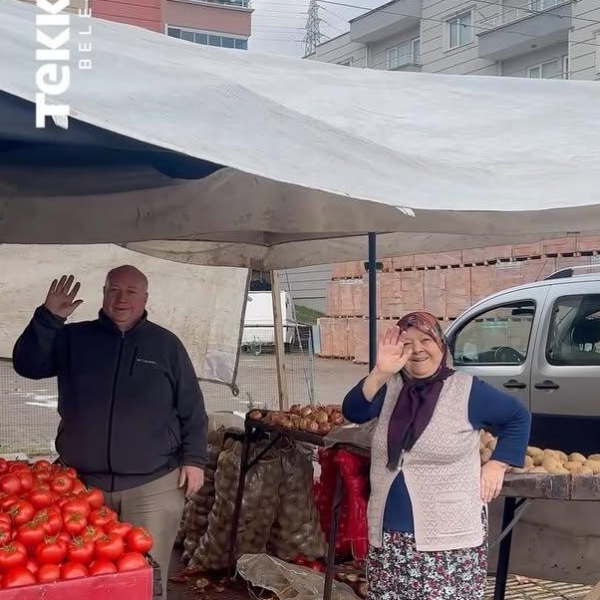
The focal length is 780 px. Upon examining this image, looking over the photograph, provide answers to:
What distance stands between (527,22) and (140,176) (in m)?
20.1

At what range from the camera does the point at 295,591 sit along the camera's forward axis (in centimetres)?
426

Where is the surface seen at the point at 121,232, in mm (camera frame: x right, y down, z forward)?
(-898, -338, 3908)

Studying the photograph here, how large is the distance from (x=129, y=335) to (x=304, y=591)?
1885mm

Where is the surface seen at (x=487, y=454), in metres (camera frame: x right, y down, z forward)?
(0.85, 0.70, 3.51)

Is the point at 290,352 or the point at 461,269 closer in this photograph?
the point at 461,269

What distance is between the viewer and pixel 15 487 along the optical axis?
2549mm

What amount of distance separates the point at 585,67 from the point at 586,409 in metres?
15.7

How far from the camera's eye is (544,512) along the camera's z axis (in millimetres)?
4135

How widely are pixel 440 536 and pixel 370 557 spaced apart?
363mm

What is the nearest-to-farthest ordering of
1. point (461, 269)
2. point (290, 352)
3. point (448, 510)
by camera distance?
point (448, 510), point (461, 269), point (290, 352)

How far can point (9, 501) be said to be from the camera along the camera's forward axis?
2.42m

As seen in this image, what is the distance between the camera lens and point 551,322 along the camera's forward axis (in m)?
6.38

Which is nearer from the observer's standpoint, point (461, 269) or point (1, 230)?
point (1, 230)

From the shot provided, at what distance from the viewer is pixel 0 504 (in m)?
2.42

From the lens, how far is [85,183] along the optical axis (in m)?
3.08

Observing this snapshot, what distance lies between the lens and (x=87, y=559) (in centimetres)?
230

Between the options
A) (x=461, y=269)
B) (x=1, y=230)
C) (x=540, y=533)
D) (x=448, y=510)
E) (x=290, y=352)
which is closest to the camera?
(x=448, y=510)

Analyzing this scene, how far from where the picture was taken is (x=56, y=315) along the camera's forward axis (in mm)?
3203

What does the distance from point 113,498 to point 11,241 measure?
1.29 meters

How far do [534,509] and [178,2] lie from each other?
808 inches

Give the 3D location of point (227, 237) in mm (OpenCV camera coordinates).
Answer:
(-524, -451, 5646)
